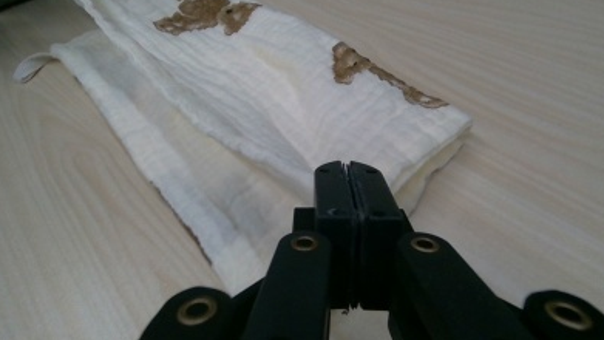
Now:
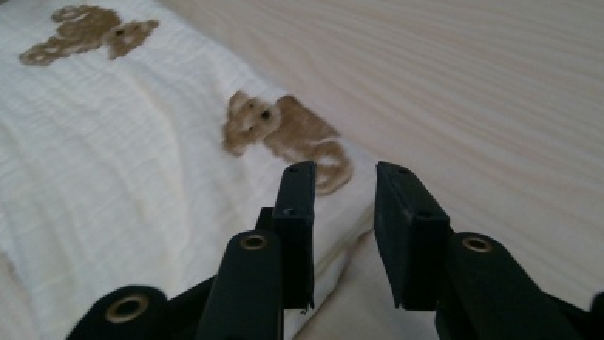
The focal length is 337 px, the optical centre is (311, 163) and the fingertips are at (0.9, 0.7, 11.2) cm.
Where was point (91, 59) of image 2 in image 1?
[212, 34]
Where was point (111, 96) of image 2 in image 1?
[235, 61]
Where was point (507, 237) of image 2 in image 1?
[550, 187]
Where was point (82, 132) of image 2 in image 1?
[219, 83]
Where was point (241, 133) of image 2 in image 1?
[348, 68]
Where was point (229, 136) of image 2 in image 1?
[338, 72]
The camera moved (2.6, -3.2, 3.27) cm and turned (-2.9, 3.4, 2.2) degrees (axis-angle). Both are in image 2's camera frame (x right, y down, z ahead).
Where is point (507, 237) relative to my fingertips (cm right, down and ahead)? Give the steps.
Same point in image 1: (550, 187)
Lens distortion: small
Corrected for the turn = (550, 187) rotated by (2.9, -3.4, -2.2) degrees = (521, 161)
Disparity in y = 161 - 237 = -76 px
Pixels from centre = 161 - 163 = -2 px
Depth = (focal length * move down - pixels from centre * move ahead) / disparity = (337 * (-3.2) - (-2) * 3.27) / (-76) = (-1078.4 - (-6.54)) / (-76) = -1071.86 / (-76) = 14.1 cm
Right of the camera = (x - centre x) * depth / focal length = (507 - 311) * 14.1 / 337 = 8.2 cm
Down from the camera = (y - centre y) * depth / focal length = (237 - 163) * 14.1 / 337 = 3.1 cm
From the fingertips = (right, down, depth) - fingertips = (8.2, 3.1, 14.1) - (0.9, 0.7, 11.2) = (7.3, 2.4, 2.9) cm
Would the fingertips close on that exact spot? no
